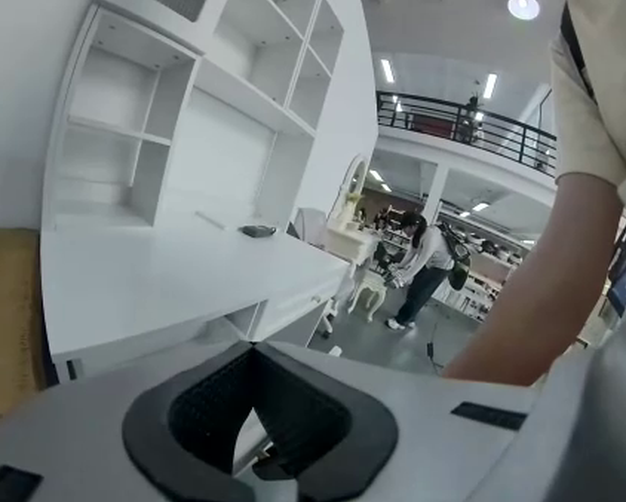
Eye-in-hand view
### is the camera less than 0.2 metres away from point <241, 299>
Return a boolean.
false

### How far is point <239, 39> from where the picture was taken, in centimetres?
About 66.1 centimetres.

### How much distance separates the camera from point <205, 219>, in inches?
Estimated at 32.1 inches.

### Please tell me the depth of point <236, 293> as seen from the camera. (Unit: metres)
Looks like 0.410 metres.

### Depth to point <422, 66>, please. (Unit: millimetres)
Somewhere near 4086 millimetres.

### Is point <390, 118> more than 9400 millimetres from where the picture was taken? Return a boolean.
false

